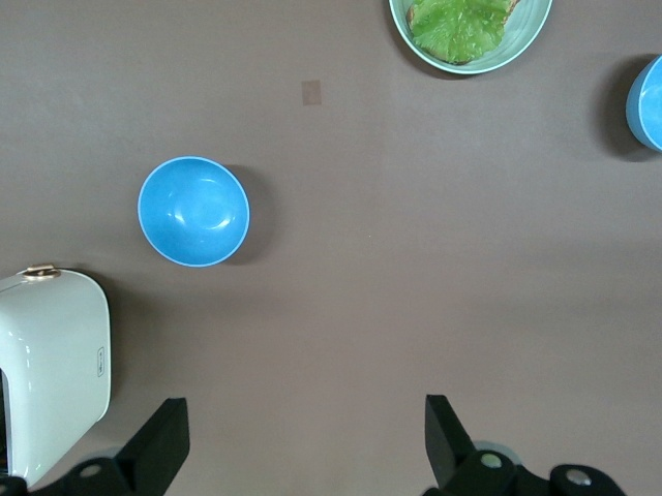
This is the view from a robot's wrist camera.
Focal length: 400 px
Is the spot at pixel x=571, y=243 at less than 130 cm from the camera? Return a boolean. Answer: True
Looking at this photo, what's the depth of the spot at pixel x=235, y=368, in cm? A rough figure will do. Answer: 58 cm.
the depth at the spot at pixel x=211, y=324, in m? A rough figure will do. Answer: 0.57 m.
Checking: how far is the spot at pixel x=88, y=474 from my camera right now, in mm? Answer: 101 mm.
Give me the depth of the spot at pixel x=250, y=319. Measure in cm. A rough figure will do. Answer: 57 cm.
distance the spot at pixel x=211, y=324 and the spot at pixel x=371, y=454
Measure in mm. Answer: 317 mm.
